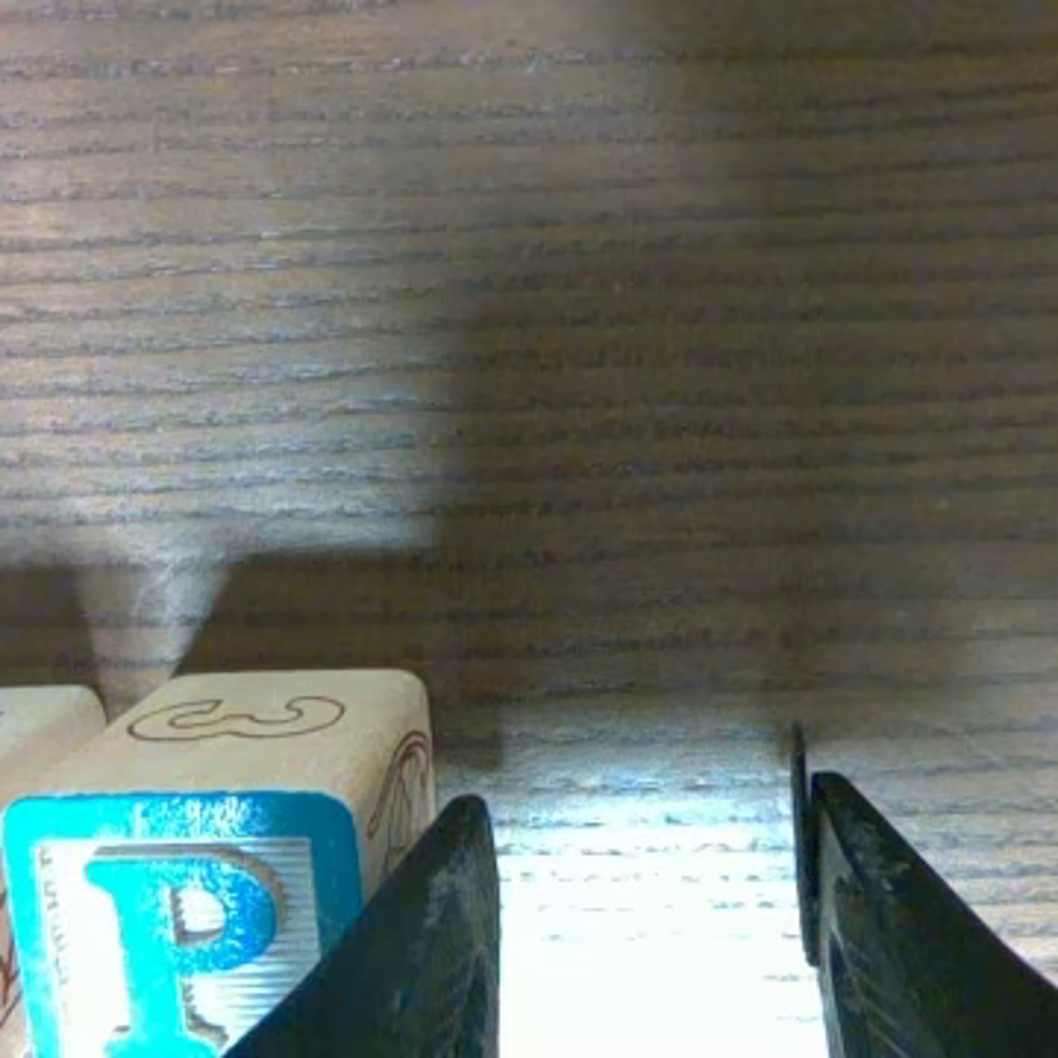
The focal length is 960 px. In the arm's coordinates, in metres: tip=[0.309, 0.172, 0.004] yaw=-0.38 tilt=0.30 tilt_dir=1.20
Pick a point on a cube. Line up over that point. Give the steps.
Cube: at (213, 836)
Going straight down, the gripper lands at: (624, 814)
Gap right in the image ≈ -0.034 m
Gap up in the image ≈ 0.011 m (as if seen from straight overhead; perspective puts the point's pixel below the landing spot)
Image right, in the arm's axes = (cos(yaw), sin(yaw)) = (cos(-0.38), sin(-0.38)) = (0.929, -0.371)
Image up, in the arm's axes = (-sin(yaw), cos(yaw)) = (0.371, 0.929)
Move = gap right × image right + gap up × image up = -0.034 × (0.929, -0.371) + 0.011 × (0.371, 0.929) = (-0.028, 0.023) m
New position = tip + move = (0.309, 0.172) + (-0.028, 0.023) = (0.281, 0.195) m
Length of the move = √((-0.028)² + 0.023²) = 0.036 m
Lined up already (within 0.02 m)? 0.036 ≥ 0.02, so no
